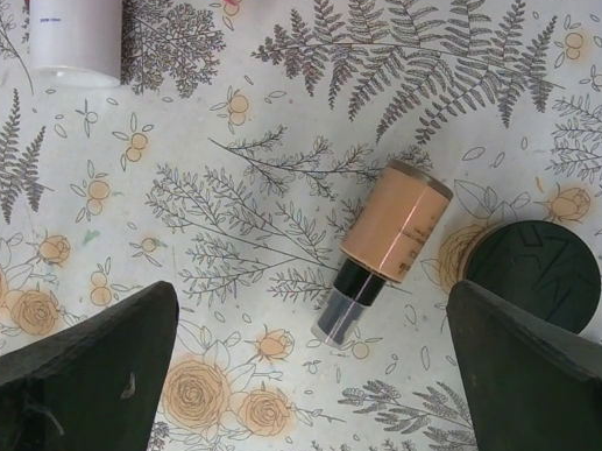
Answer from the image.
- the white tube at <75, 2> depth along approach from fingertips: 15.9 centimeters
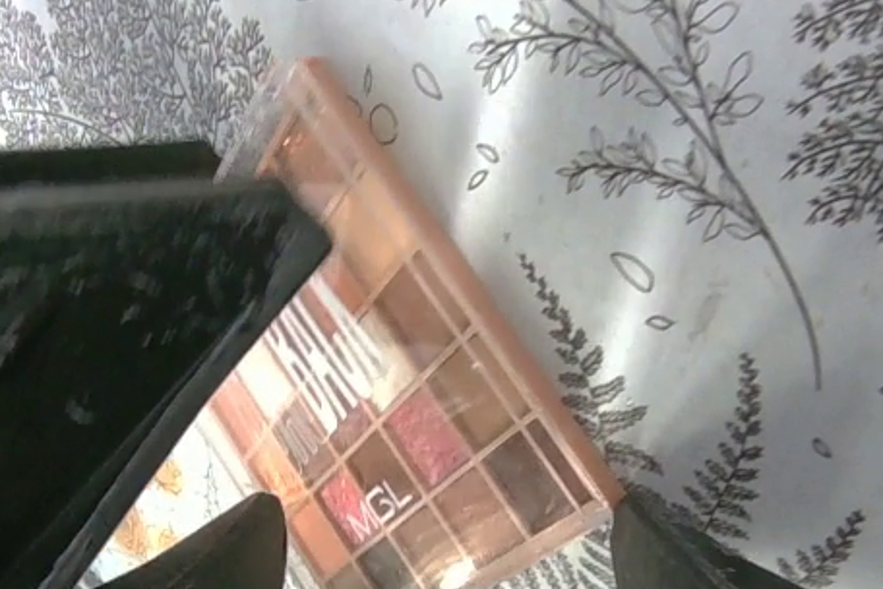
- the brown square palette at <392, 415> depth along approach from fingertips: 3.1 centimeters
